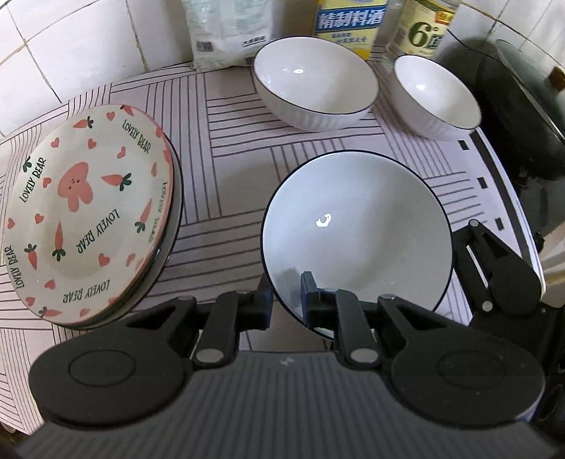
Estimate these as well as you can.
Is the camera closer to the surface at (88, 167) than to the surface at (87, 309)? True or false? false
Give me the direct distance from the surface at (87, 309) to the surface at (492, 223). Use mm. 411mm
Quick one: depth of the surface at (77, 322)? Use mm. 135mm
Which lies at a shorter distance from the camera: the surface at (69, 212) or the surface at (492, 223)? the surface at (69, 212)
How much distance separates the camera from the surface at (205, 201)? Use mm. 224mm
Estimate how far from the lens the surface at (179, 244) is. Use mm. 209mm
